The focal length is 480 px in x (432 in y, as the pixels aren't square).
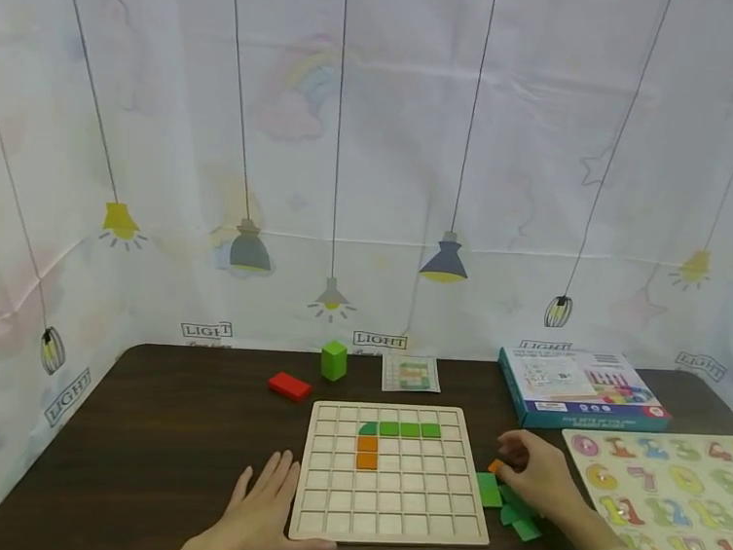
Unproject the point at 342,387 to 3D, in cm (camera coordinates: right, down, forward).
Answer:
(-3.7, 19.9, 77.9)

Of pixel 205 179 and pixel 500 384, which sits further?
pixel 500 384

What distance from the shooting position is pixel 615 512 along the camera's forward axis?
1.867ft

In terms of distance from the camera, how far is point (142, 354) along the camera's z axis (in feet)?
2.84

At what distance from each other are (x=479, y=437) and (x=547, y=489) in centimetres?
14.8

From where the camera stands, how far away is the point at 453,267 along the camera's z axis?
28.63 inches

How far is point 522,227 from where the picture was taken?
2.257 ft

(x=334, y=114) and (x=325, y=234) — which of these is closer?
(x=334, y=114)

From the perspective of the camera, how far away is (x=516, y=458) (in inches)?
24.85

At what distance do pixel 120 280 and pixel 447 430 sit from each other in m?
0.57

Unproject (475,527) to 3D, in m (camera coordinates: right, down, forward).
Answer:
(0.127, 0.323, 0.554)

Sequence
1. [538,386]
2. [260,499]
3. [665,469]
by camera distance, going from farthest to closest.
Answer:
[538,386], [665,469], [260,499]

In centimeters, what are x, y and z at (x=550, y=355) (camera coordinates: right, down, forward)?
(31.8, 15.4, 80.8)

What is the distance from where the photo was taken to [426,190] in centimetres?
66.4

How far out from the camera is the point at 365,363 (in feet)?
2.76

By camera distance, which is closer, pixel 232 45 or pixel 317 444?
pixel 232 45

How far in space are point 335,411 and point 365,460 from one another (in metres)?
0.11

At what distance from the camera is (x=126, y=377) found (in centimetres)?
79.8

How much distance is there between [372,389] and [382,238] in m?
0.27

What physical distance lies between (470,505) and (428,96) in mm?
563

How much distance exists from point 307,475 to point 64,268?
0.43 metres

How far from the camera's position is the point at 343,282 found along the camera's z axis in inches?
30.20

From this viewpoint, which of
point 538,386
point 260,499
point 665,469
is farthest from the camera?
point 538,386
